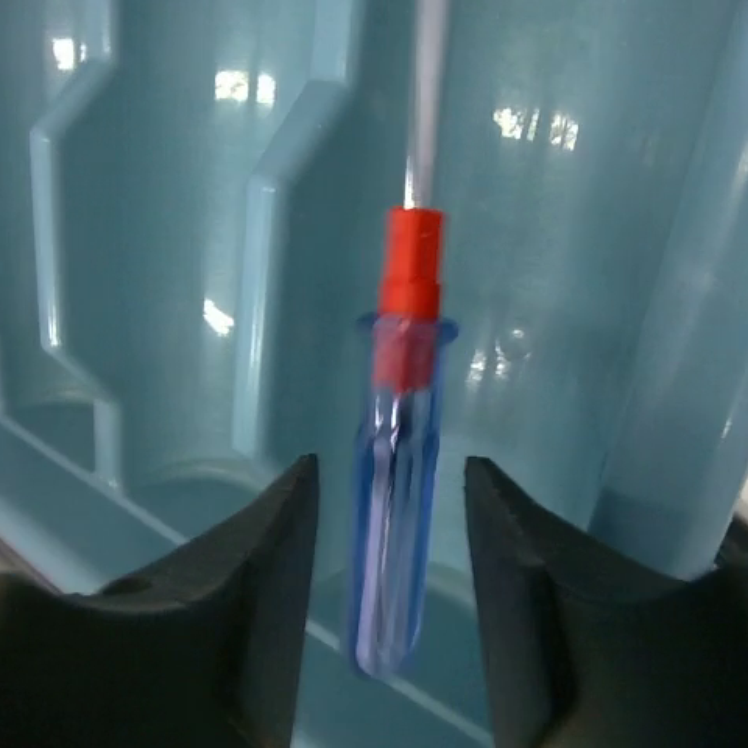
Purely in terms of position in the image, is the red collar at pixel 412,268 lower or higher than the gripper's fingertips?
Higher.
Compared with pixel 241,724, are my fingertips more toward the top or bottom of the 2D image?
Top.
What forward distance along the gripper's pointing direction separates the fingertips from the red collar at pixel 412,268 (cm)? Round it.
3 centimeters.
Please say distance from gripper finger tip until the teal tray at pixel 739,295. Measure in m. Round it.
0.08 meters.
